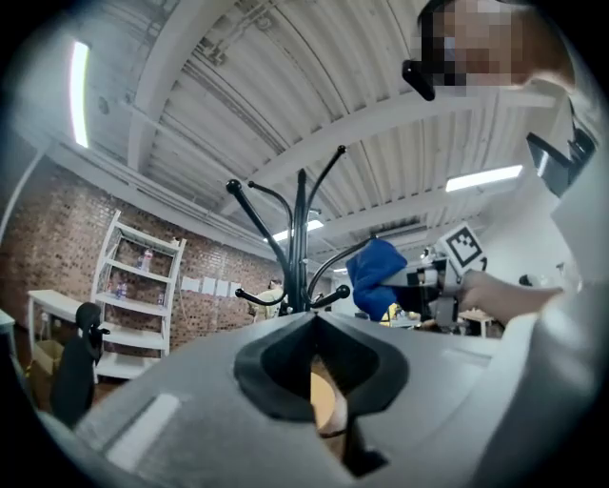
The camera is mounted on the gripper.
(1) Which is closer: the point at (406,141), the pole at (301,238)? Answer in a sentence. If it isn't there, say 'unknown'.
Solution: Comparing the point at (406,141) with the pole at (301,238), the nearer to the camera is the pole at (301,238).
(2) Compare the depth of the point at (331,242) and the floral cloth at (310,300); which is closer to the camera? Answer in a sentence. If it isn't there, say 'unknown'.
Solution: unknown
